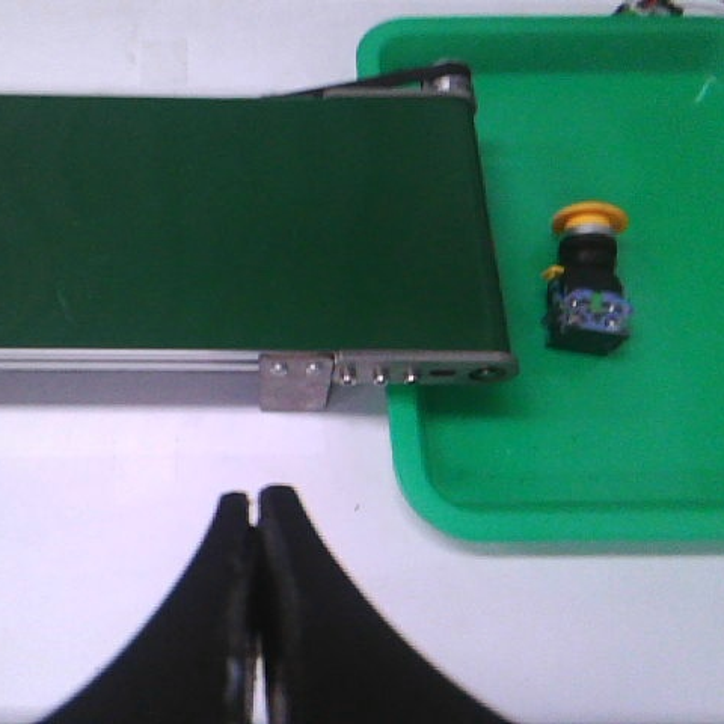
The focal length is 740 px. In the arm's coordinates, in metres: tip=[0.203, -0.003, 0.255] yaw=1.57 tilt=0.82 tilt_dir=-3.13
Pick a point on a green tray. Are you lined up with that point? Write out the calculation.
Green tray: at (560, 483)
Going straight down, the gripper lands at: (281, 659)
Error right in the picture ≈ 0.136 m
Error up in the picture ≈ 0.076 m
Picture right, in the arm's axes = (cos(yaw), sin(yaw)) = (cos(1.57), sin(1.57)) = (0.001, 1.000)
Picture up, in the arm's axes = (-sin(yaw), cos(yaw)) = (-1.000, 0.001)
Move = error right * picture right + error up * picture up = 0.136 * (0.001, 1.000) + 0.076 * (-1.000, 0.001) = (-0.076, 0.136) m
Target = tip + move = (0.203, -0.003) + (-0.076, 0.136) = (0.127, 0.133) m
Distance to move = sqrt((-0.076)^2 + 0.136^2) = 0.156 m
Lined up (within 0.02 m)? 0.156 >= 0.02, so no
